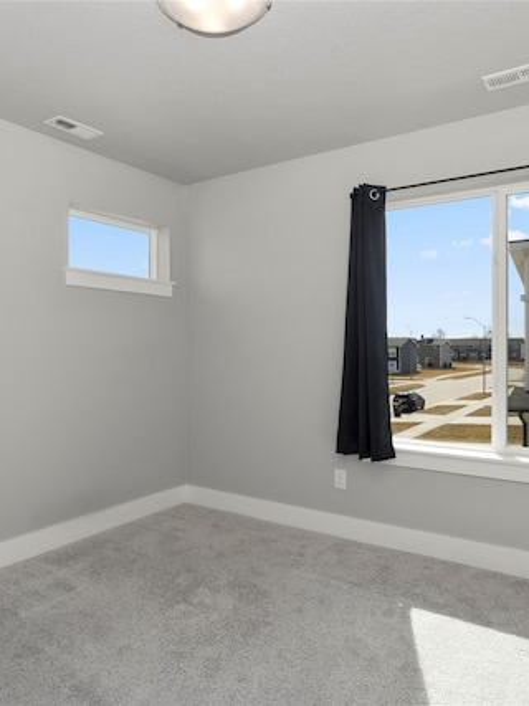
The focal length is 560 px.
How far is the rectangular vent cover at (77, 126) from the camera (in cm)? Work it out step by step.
Edge pixels: (49, 118), (98, 137)
Actual span ≈ 30.0 cm
Apparent span = √((98 − 49)² + (137 − 118)²) = 53 px
Depth = focal length × actual span / apparent span = 560 × 30.0 / 53 = 317.0 cm
